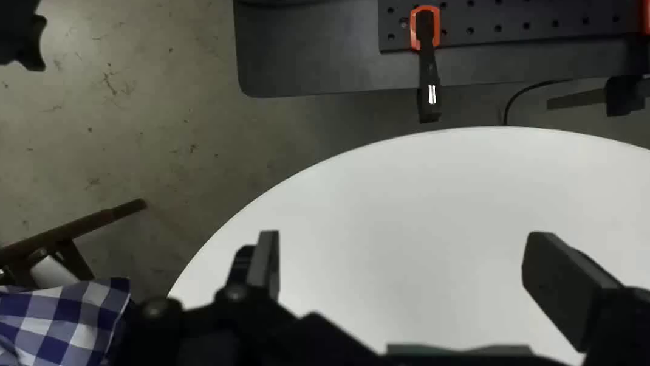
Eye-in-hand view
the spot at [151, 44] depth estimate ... 1467 mm
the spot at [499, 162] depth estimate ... 486 mm
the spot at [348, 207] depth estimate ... 525 mm
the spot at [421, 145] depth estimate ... 501 mm
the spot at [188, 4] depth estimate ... 1427 mm
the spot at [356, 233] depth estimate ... 527 mm
